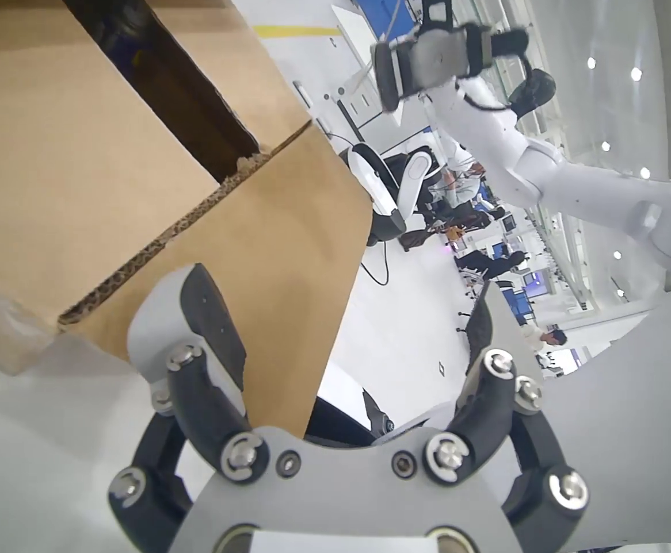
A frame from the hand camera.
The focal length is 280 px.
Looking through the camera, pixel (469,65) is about 260 mm away.
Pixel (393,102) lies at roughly 270 mm from the camera.
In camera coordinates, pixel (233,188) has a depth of 178 mm.
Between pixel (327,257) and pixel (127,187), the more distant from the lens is pixel (327,257).
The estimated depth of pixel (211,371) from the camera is 82 mm.
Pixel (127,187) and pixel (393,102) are 252 mm apart.
